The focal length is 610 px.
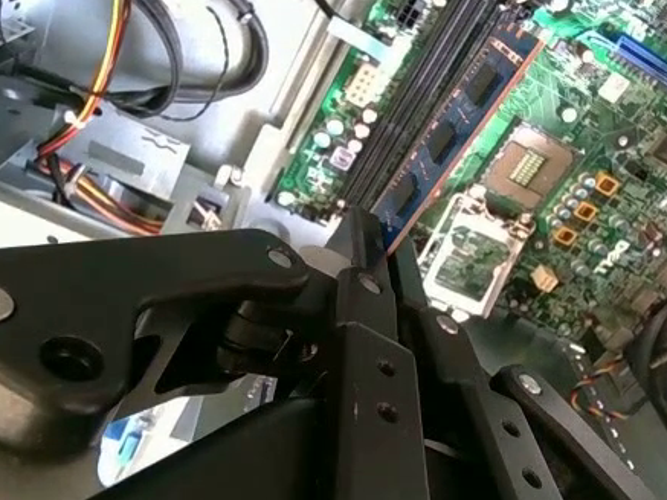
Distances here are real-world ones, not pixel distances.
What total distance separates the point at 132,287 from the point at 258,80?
0.829 feet

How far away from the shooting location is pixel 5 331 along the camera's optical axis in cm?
6.8

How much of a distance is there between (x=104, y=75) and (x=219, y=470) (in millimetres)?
228

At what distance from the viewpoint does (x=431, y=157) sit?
0.521ft

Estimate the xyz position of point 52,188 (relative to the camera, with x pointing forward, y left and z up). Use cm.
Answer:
(28.9, 13.3, 2.9)

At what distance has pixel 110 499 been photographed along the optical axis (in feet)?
0.20

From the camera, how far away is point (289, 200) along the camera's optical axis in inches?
13.57

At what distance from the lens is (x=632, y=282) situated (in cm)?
37.5

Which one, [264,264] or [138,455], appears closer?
[264,264]

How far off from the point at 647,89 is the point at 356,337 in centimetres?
28.8

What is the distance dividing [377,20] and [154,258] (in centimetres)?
23.7

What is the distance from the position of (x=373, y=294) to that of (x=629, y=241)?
0.30 metres

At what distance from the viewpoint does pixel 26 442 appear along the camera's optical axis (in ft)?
0.21

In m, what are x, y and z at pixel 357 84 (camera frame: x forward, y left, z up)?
(0.302, -0.012, 0.082)

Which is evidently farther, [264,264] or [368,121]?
[368,121]

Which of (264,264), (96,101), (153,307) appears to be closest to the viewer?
(153,307)

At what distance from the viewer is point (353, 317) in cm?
10.6

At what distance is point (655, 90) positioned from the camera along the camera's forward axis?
313 millimetres

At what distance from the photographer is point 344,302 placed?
0.364ft

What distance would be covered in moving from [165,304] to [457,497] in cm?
4.9

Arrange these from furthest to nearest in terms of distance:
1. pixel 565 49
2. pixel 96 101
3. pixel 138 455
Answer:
pixel 565 49 > pixel 96 101 > pixel 138 455

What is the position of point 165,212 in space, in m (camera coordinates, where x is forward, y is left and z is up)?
(0.338, 0.093, 0.021)

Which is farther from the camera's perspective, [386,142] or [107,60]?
[386,142]
